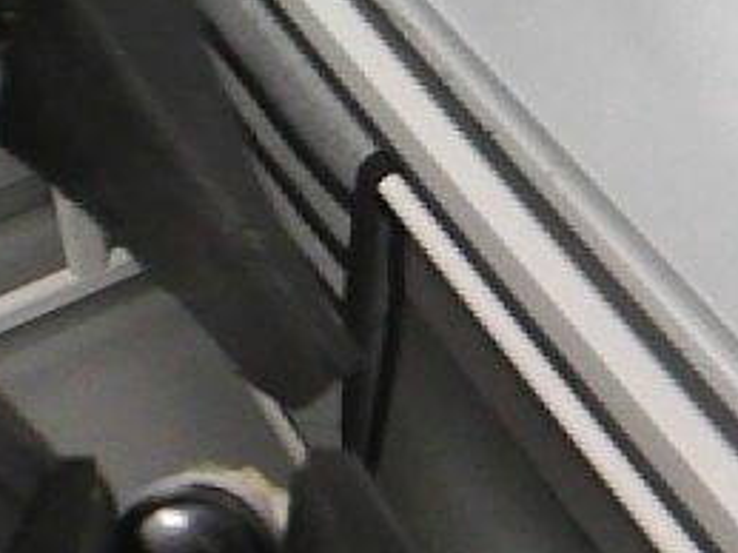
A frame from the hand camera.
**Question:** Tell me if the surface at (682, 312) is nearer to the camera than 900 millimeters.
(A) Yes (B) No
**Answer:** (A)

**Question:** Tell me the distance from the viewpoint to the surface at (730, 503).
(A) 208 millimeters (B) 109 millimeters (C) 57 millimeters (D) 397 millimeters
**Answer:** (D)

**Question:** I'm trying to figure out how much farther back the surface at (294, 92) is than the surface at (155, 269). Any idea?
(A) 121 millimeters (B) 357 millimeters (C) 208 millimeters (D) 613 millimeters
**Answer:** (B)

